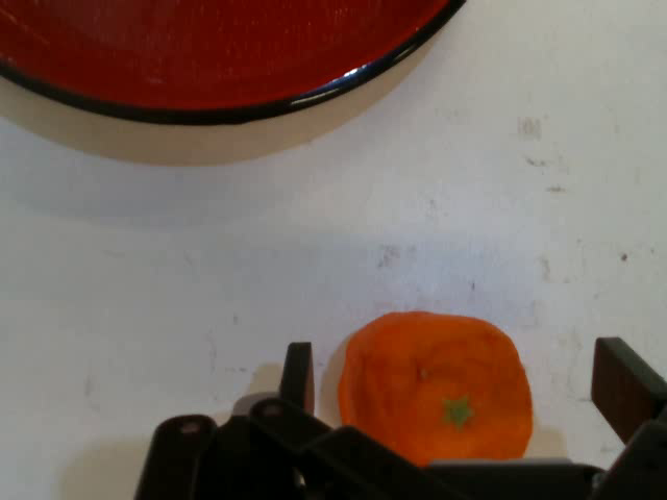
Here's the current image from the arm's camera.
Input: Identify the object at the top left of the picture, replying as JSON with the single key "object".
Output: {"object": "red dish with a black rim"}
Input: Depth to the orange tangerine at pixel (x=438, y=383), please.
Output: Roughly 18.9 cm
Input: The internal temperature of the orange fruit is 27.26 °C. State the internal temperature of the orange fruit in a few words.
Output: 27.26 °C
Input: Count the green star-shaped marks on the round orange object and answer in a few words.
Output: One green mark
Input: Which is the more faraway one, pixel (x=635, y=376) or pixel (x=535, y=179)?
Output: Pixel (x=535, y=179)
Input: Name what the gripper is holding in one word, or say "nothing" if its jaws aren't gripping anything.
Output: Nothing
